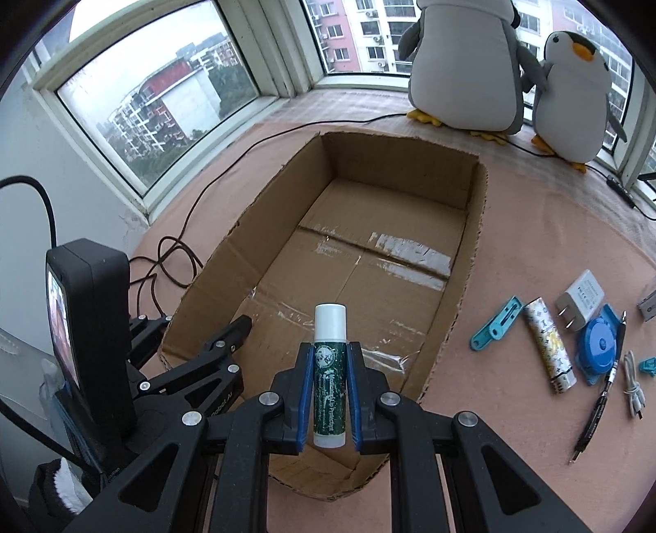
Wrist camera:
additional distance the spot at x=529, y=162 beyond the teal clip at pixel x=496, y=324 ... 3.4 inches
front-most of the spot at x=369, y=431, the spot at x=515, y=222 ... the spot at x=369, y=431
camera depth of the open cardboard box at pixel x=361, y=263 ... 8.5 inches
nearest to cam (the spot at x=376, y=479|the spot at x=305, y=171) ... the spot at x=376, y=479
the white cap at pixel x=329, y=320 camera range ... 4.6 inches
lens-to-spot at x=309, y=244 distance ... 9.4 inches
